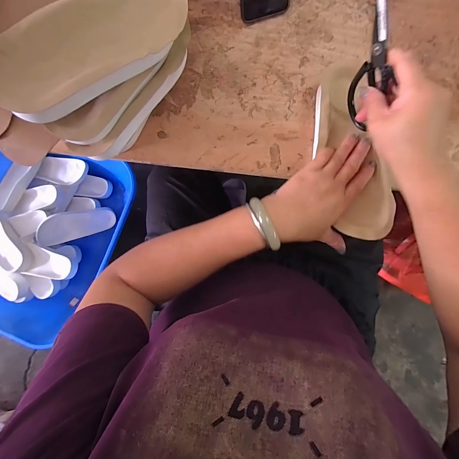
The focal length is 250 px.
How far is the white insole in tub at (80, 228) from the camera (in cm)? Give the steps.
Opposite edges: (35, 235), (115, 215)
Physical size ≈ 27.9 cm
Size in pixels = √((115 − 35)² + (235 − 215)²) = 82 px
Distance = focal length × physical size ÷ size in pixels = 250 × 27.9 ÷ 82 = 85.1 cm
